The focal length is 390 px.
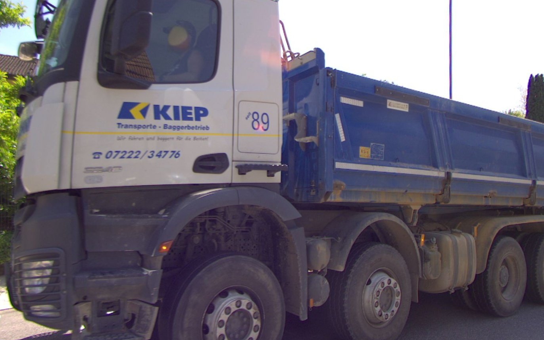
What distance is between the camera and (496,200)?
18.2 feet

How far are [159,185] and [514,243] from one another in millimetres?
5092

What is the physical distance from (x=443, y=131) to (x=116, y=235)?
3.79 m

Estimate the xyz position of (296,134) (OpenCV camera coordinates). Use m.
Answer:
(0.21, -0.30, 3.51)

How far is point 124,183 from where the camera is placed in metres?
2.68

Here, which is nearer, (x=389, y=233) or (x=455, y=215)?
(x=389, y=233)

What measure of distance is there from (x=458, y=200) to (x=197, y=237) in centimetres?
345

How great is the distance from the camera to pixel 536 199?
20.0 feet

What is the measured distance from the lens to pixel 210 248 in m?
2.93

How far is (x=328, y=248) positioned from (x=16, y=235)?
19.4 feet

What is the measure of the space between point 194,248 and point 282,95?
1.47m

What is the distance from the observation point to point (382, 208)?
16.2 ft

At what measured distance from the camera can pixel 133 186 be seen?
272 centimetres

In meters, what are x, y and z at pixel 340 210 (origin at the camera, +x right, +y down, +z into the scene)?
(0.81, 0.47, 4.72)

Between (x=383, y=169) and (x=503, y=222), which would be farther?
(x=503, y=222)

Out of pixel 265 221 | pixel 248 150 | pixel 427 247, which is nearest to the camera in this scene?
pixel 248 150

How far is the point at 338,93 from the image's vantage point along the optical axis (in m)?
4.19

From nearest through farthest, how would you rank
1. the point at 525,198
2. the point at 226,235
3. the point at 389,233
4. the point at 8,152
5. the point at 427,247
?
the point at 226,235, the point at 427,247, the point at 389,233, the point at 525,198, the point at 8,152

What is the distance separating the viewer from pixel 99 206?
3276 millimetres

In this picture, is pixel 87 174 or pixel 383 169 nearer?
pixel 87 174

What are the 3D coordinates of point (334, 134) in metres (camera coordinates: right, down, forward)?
(0.64, -0.35, 4.12)

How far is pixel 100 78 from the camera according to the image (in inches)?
128

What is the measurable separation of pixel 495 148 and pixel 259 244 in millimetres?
3555
